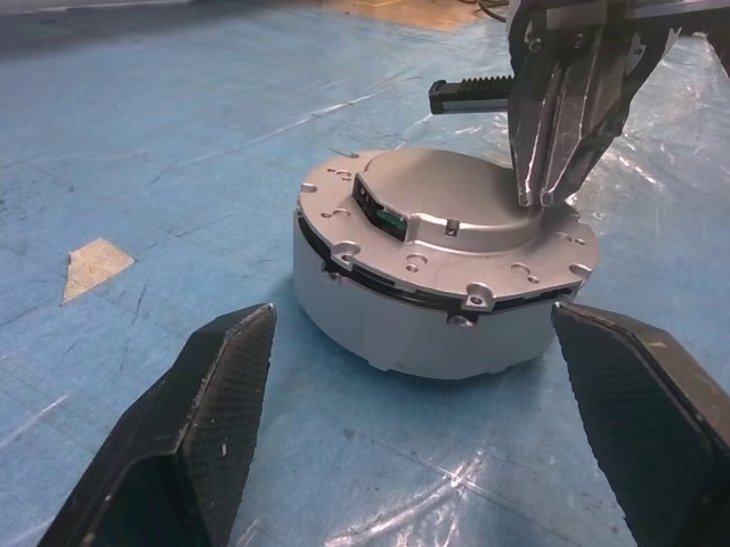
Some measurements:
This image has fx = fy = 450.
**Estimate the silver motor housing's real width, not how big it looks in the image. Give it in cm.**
about 8.2 cm

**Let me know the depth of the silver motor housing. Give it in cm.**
about 11.7 cm

